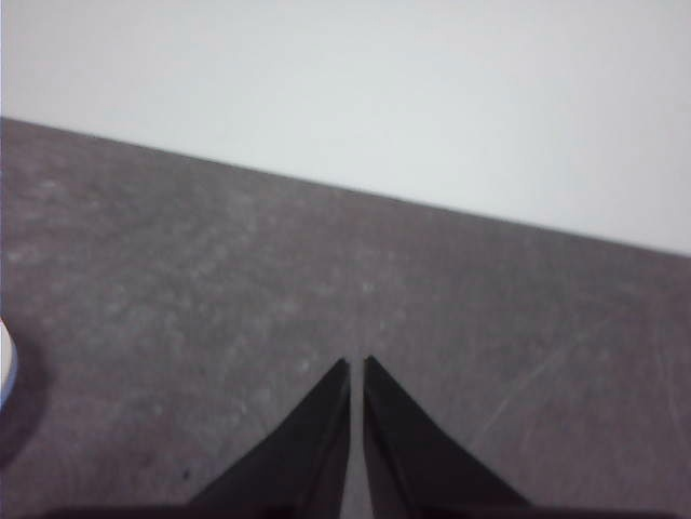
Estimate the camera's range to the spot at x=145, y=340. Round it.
0.37 m
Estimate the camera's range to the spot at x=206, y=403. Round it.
0.33 m
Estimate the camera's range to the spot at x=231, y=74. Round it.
0.69 m
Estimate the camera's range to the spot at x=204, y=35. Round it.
0.67 m
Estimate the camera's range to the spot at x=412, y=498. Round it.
0.07 m
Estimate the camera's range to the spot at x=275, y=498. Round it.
0.07 m
